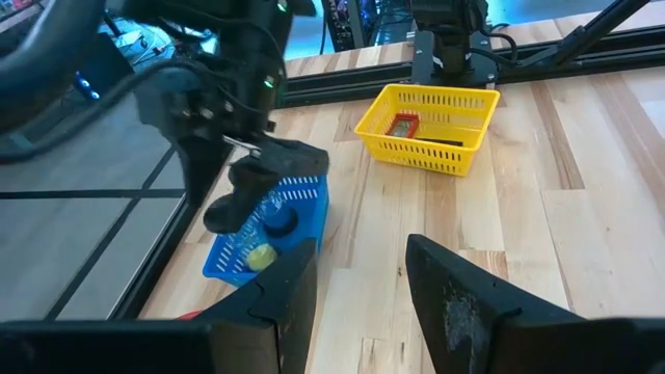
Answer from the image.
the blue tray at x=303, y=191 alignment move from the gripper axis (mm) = left by 52, down by 96
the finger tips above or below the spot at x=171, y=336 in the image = above
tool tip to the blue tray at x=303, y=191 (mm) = 334
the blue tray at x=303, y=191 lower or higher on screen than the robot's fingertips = higher
